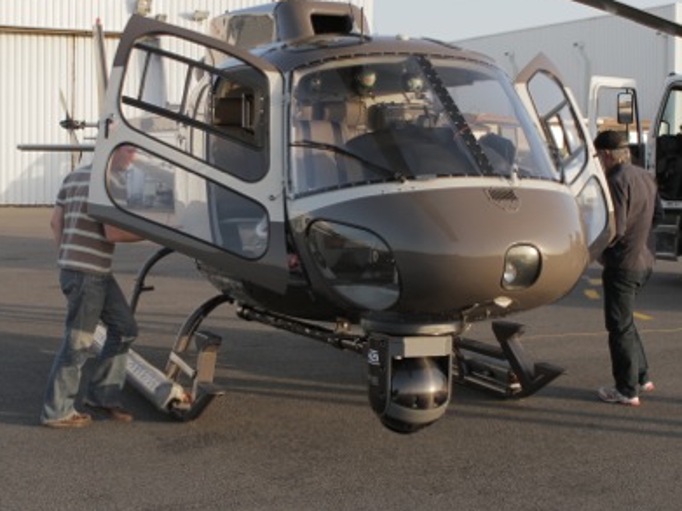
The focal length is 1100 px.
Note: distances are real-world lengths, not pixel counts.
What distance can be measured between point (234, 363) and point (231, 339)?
1.09 metres

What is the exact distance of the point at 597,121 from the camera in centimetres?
1449

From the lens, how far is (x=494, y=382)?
7178mm

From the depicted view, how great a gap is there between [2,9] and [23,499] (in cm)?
2542

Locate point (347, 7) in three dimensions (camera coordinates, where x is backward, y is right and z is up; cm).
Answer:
(-711, 5, 161)

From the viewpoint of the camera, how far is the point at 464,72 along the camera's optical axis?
620 cm

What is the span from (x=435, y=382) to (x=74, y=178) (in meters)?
2.70

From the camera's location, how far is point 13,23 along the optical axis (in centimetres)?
2843

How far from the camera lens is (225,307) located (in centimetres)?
1143

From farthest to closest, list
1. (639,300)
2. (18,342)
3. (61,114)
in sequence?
(61,114) > (639,300) > (18,342)

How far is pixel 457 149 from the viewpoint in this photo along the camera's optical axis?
5.59m

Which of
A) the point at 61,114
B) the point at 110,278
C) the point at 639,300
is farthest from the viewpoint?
the point at 61,114

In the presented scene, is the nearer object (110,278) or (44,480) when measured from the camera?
(44,480)

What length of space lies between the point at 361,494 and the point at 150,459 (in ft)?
4.06

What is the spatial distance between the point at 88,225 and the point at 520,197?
101 inches

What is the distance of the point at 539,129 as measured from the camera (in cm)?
622

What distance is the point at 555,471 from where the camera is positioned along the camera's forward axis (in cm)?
562

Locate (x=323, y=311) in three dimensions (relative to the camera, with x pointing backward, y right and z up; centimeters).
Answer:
(-584, -9, -30)

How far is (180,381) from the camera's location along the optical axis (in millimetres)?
6983

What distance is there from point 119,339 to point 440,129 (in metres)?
2.40

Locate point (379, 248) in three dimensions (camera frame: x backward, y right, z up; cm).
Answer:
(-512, 18, 3)

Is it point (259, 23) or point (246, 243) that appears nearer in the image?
point (246, 243)

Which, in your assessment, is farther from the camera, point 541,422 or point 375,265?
point 541,422
